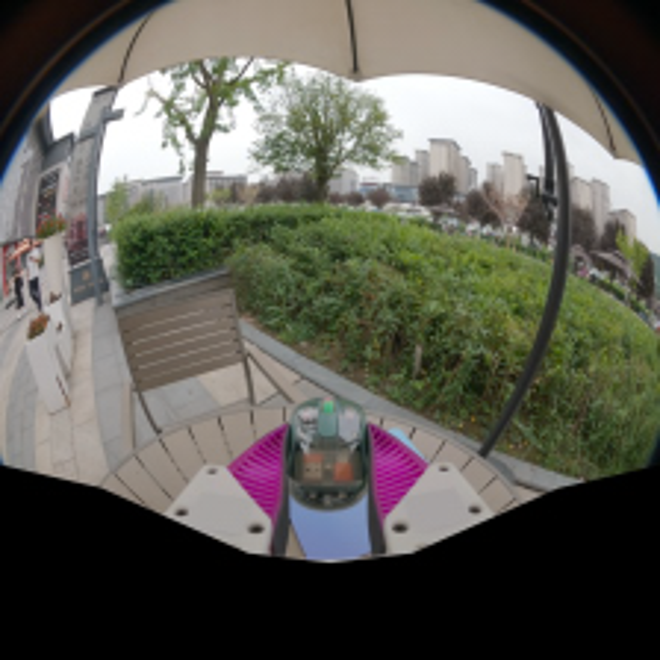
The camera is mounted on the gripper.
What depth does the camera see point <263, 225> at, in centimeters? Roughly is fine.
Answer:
339 centimeters
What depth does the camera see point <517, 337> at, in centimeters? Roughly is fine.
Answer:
115 centimeters
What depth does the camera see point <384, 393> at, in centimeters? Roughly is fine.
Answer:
170 centimeters
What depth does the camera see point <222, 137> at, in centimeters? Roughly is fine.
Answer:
368 centimeters
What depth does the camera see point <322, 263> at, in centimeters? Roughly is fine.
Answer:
238 centimeters
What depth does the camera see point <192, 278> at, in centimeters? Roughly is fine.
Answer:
288 centimeters
